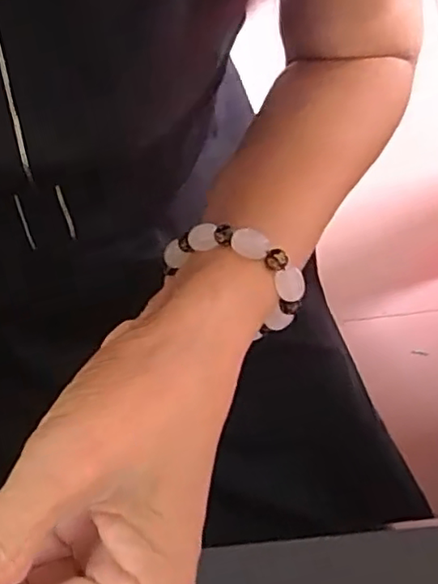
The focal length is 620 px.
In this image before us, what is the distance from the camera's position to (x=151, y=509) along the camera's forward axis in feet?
0.586

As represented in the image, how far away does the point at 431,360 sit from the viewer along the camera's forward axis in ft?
3.419

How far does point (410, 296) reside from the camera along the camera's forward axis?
3.559 feet

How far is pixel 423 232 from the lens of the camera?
108.9cm

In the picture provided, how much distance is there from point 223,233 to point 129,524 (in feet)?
0.348

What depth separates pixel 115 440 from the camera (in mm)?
173

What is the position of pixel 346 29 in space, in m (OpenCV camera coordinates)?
(0.057, -0.121, 0.298)

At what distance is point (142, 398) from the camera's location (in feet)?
0.594

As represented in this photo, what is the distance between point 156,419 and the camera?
0.593ft

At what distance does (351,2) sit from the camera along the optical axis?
0.946 feet

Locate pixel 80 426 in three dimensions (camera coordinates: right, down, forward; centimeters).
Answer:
(-3.9, 3.8, 17.2)

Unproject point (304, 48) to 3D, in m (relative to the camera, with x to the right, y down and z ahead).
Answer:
(0.042, -0.125, 0.328)

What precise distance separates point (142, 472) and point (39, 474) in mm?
29

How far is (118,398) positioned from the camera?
0.585 ft

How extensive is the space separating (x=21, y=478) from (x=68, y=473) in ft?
0.046

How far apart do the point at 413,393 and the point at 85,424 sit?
0.934 metres

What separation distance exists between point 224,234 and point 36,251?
15.1cm
